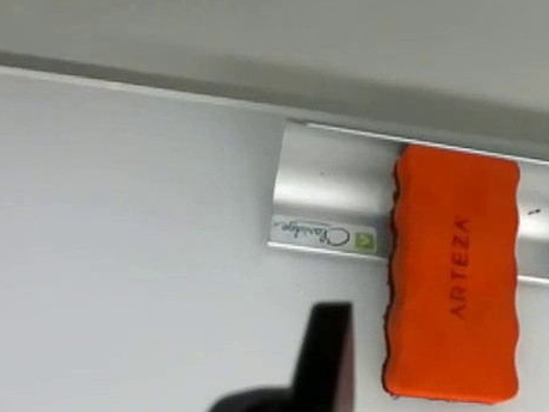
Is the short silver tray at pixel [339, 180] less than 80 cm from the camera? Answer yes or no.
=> Yes
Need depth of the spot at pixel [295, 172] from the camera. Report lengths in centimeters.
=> From the viewpoint of this photo, the spot at pixel [295, 172] is 42.0 cm away.
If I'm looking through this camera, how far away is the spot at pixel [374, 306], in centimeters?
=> The spot at pixel [374, 306] has a depth from the camera of 41.5 cm.
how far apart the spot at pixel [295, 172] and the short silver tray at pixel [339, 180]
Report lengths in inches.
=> Straight-line distance, the spot at pixel [295, 172] to the short silver tray at pixel [339, 180]: 0.8 in.
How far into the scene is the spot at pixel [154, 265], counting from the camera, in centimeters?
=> From where the picture was taken, the spot at pixel [154, 265] is about 42.1 cm away.
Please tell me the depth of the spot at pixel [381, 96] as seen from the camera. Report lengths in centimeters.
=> From where the picture was taken, the spot at pixel [381, 96] is about 51.9 cm away.
